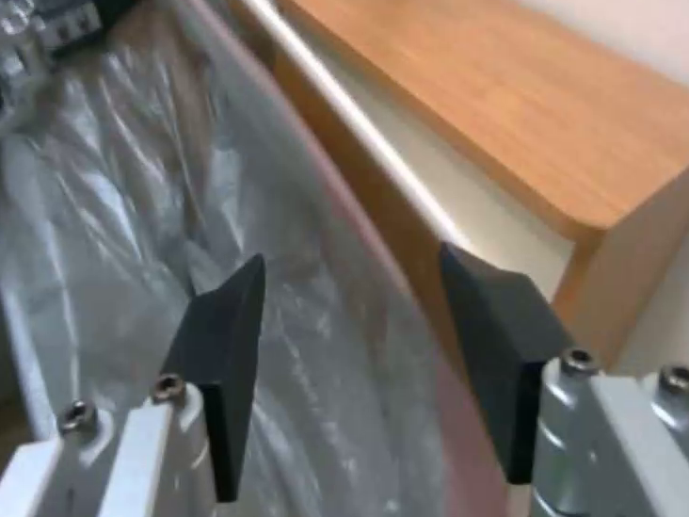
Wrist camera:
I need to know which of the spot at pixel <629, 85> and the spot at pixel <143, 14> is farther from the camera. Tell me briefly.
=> The spot at pixel <629, 85>, by depth.
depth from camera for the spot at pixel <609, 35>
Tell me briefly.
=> 55.7cm or so.
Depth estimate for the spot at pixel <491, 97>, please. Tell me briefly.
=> Roughly 39.1cm from the viewpoint.
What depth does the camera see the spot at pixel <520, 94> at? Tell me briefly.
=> That's 40.6cm.
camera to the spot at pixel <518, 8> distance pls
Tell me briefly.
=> About 59.0cm.
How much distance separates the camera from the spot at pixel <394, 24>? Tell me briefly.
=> 46.7cm.
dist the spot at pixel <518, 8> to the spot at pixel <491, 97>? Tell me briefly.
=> roughly 26.1cm
